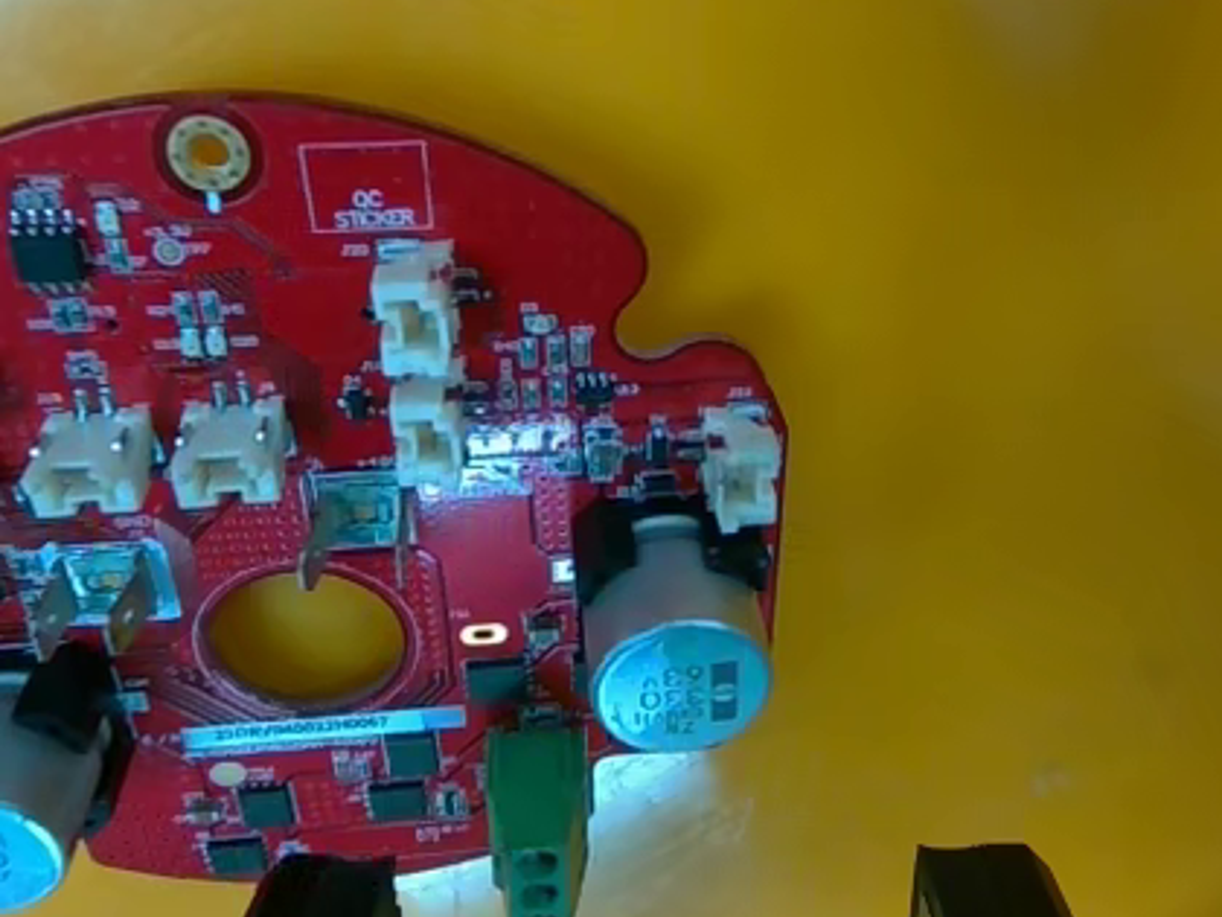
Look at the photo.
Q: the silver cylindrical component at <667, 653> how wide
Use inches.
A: 0.6 inches
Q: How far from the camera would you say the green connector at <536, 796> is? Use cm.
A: 11.2 centimetres
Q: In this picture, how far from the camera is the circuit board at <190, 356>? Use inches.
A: 3.7 inches
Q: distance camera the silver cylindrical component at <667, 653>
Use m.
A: 0.096 metres
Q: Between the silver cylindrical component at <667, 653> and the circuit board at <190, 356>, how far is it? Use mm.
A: 47 millimetres
